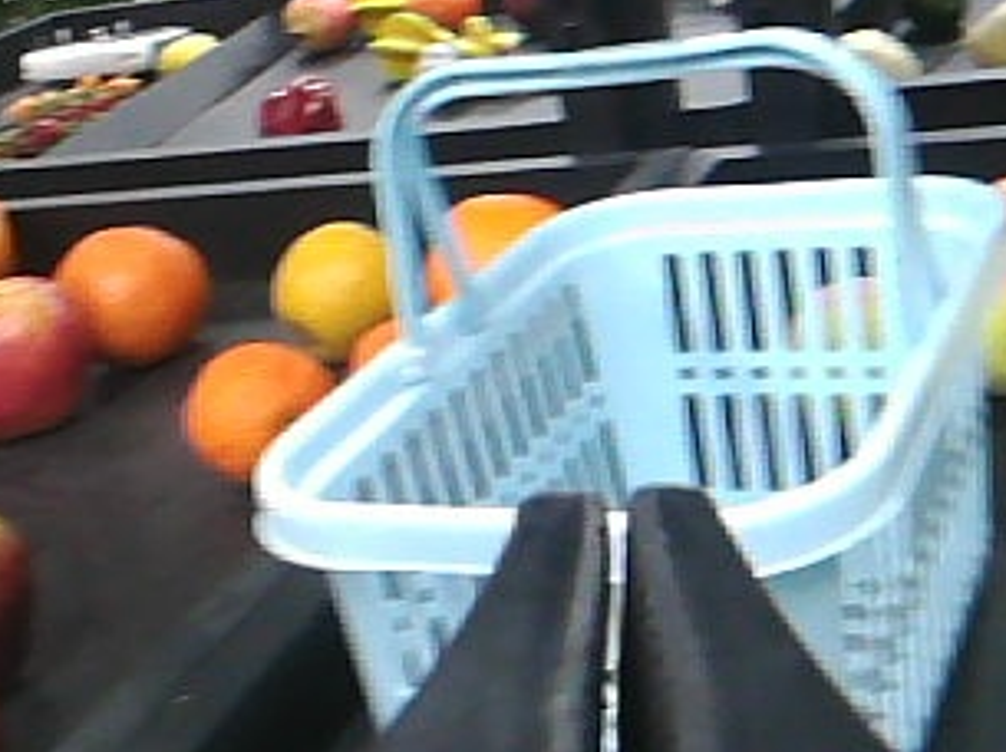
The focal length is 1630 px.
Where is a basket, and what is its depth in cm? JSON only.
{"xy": [760, 344], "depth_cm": 73.5}
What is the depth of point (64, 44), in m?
2.03
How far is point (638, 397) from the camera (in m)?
0.70
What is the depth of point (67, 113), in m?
1.80
